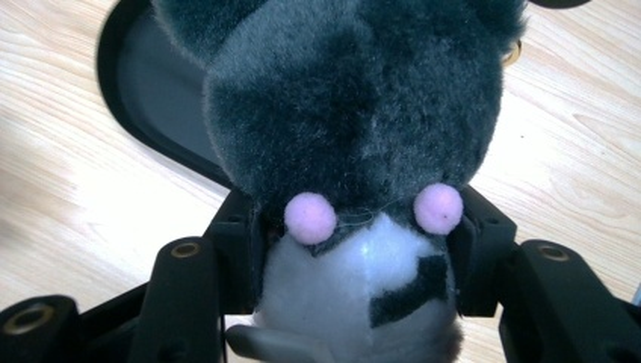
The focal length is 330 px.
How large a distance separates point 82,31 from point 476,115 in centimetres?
36.2

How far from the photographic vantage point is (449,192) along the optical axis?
76 millimetres

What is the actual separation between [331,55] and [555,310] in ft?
0.199

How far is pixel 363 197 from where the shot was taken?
75mm

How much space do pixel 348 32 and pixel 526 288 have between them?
61mm

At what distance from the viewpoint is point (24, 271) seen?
0.985 feet

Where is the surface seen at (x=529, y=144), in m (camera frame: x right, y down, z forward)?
(0.192, -0.034, 0.298)

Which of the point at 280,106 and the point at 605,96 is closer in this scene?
the point at 280,106

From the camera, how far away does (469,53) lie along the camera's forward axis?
0.227 feet

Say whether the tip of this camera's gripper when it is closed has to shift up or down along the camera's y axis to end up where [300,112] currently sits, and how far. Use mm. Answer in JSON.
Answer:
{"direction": "up", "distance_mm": 21}

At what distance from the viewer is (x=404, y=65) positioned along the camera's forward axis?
0.067m

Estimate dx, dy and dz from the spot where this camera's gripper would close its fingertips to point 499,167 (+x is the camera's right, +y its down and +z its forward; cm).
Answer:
(15.5, -1.9, 18.6)

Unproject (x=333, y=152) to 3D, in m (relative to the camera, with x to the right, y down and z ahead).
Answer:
(0.003, -0.006, 0.072)

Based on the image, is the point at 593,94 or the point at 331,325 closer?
the point at 331,325

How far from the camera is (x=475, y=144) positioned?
77mm

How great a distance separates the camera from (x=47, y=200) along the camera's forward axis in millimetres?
300

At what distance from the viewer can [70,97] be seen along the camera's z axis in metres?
0.300

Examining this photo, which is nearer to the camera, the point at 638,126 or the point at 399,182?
the point at 399,182

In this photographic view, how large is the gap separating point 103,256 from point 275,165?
303mm

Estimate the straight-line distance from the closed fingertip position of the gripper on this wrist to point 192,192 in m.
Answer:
0.225

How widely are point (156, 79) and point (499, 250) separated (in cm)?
31.2

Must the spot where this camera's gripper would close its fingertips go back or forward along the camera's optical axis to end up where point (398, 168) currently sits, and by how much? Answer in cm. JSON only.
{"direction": "back", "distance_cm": 3.9}

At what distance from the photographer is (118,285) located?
0.984 ft

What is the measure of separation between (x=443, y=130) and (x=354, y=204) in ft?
0.085

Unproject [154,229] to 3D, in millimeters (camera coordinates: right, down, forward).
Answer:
(-151, 44, 300)
